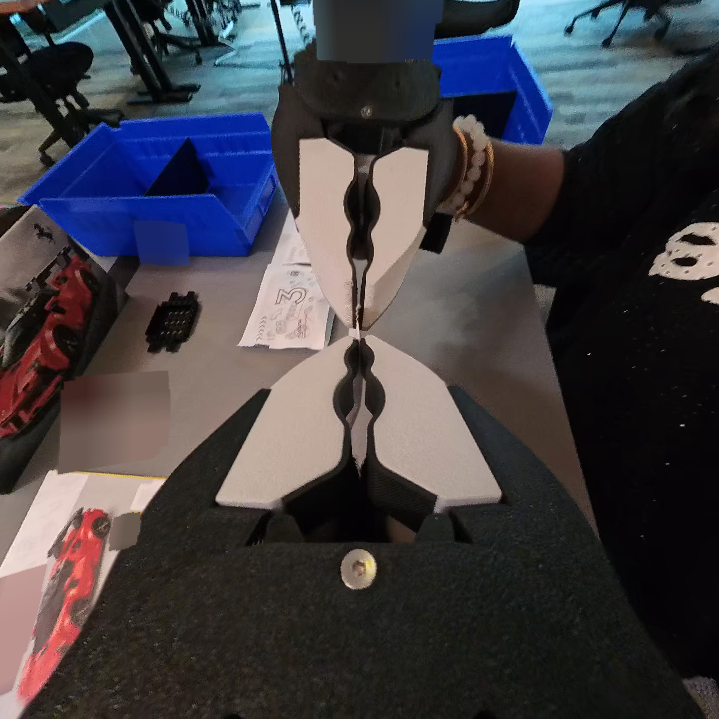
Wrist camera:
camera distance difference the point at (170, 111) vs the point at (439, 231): 88 inches
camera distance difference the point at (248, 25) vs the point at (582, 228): 121 inches
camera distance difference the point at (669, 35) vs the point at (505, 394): 76 inches
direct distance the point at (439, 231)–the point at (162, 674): 9 inches
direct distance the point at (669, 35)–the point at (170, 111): 152 inches
